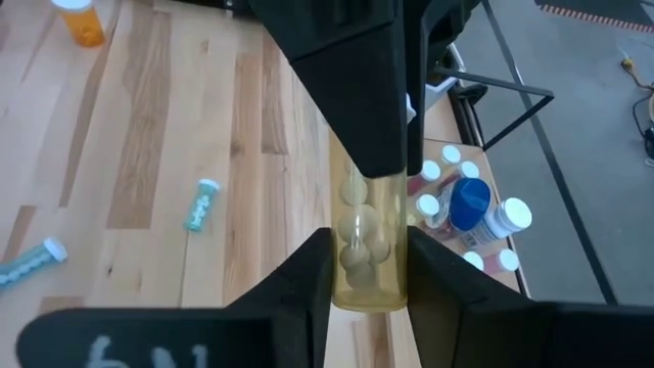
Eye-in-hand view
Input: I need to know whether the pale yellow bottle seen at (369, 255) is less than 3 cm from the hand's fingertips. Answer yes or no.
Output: yes
